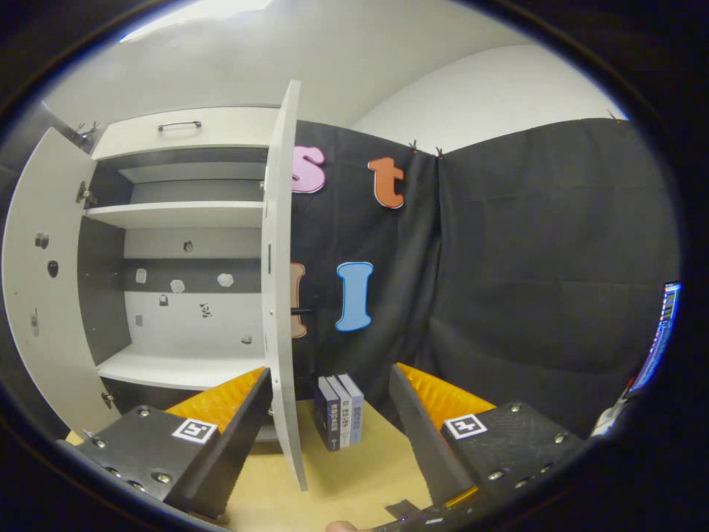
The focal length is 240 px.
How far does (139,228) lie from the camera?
19.10 inches

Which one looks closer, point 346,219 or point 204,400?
point 204,400

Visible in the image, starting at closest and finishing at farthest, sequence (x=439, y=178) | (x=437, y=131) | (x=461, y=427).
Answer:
(x=461, y=427), (x=439, y=178), (x=437, y=131)

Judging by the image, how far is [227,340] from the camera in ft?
2.046

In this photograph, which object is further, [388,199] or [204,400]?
[388,199]

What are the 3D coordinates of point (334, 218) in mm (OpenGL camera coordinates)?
(-72, 206, -882)

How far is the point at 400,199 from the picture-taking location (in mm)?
1005

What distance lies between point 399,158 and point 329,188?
16.54 inches

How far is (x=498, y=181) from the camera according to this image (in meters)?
0.801

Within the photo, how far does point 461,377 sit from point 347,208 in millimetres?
977

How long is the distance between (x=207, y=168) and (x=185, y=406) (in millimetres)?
658

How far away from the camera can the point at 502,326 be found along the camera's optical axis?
77.6cm

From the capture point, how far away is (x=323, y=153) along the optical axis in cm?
87.1

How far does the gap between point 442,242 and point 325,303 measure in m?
0.627

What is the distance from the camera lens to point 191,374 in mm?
424

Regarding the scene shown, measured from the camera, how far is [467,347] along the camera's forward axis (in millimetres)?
892

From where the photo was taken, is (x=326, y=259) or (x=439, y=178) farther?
(x=439, y=178)

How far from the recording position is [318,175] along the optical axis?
85.2cm

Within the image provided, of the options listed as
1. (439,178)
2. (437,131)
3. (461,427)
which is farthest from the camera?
(437,131)

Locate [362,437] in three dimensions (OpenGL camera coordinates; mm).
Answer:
(53, -711, -660)

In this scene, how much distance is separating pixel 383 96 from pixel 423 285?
206.1 cm

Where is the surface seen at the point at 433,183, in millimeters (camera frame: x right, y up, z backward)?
(399, 460, -1069)

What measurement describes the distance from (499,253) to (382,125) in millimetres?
1635
